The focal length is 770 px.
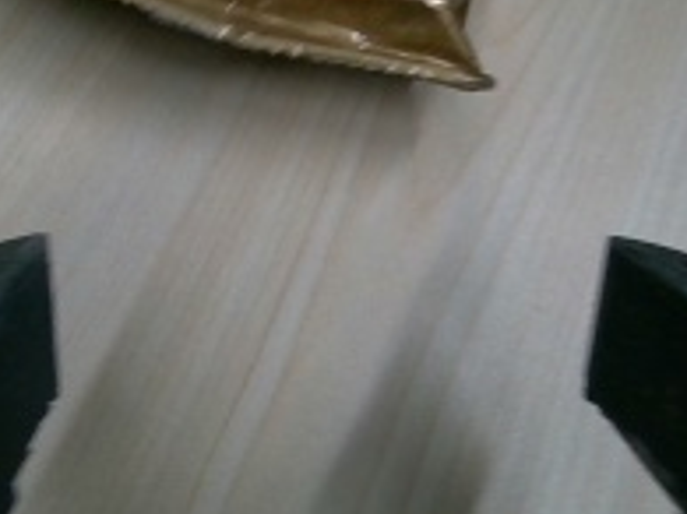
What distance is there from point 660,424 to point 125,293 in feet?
0.259

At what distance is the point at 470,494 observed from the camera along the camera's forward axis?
125 millimetres

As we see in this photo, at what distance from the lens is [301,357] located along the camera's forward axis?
0.126 meters

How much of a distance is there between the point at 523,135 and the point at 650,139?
0.026m

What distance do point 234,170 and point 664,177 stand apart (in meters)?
0.082

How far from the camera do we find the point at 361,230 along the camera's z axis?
0.135 meters

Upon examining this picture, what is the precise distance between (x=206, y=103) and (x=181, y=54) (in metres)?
0.011

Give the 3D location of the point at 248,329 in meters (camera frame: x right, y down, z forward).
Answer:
(-0.016, 0.012, 0.125)

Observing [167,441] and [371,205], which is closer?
[167,441]

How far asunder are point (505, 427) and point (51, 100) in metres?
0.096

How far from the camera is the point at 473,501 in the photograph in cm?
12.5

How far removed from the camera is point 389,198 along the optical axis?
0.454 ft

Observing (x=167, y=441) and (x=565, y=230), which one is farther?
(x=565, y=230)

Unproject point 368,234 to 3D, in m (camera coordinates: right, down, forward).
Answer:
(0.004, -0.004, 0.135)

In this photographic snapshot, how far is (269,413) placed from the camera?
12.2 cm

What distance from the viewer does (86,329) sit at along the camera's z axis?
0.391 feet

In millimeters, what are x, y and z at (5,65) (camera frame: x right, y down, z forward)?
(-61, -35, 131)

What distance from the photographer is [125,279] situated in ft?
0.404

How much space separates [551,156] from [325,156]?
0.043m

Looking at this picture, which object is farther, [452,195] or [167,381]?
[452,195]

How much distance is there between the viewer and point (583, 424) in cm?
13.3
